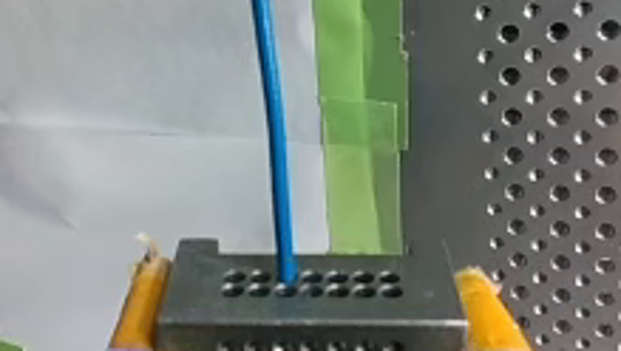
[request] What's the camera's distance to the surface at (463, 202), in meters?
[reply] 0.419 m
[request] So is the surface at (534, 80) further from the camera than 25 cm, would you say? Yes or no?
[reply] Yes
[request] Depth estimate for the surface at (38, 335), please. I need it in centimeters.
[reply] 59.0 cm
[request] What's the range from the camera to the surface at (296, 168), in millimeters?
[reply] 440 mm
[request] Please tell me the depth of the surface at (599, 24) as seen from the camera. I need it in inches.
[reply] 13.9 in
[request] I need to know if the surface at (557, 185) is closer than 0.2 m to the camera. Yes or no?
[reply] No
